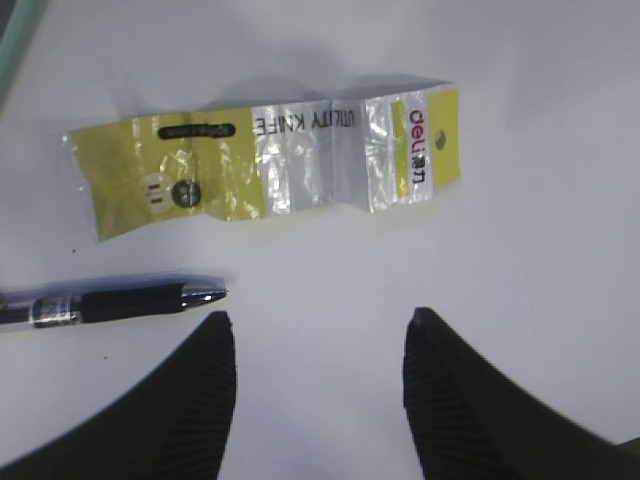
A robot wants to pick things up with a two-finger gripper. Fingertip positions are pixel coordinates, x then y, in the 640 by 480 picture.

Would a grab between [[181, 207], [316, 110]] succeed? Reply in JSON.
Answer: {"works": false, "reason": "slips"}

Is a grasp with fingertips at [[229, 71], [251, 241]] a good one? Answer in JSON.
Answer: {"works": true}

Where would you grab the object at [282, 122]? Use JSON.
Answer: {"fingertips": [[256, 268], [262, 34]]}

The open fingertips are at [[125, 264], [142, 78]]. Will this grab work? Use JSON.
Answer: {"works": true}

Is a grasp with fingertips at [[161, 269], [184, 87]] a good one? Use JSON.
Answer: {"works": false, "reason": "slips"}

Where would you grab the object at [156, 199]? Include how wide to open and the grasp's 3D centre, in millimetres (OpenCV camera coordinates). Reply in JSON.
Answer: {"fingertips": [[96, 78], [143, 261]], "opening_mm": 67, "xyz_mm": [-72, -17, 177]}

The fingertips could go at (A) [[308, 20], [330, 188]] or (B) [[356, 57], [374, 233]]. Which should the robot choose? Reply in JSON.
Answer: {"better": "B", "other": "slips"}

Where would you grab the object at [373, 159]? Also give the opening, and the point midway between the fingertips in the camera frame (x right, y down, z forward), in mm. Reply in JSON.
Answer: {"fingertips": [[376, 20], [399, 256]], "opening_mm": 87, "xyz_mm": [25, -27, 181]}

